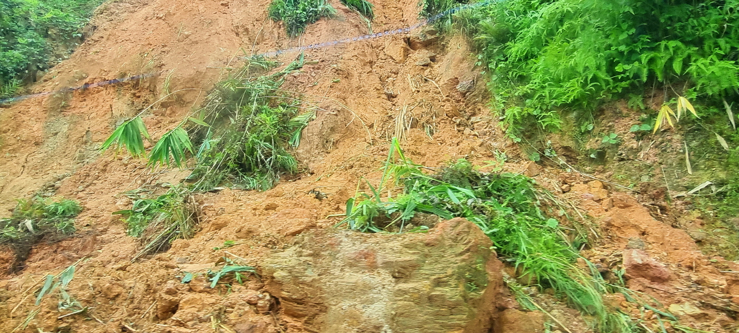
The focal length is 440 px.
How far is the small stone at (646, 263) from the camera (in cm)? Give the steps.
Edges: (624, 249), (668, 279)
Actual size: about 31.3 cm
Size in pixels = sqrt((668 - 624)^2 + (279 - 249)^2) = 53 px
Depth = focal length * actual size / size in pixels = 440 * 31.3 / 53 = 259.8 cm
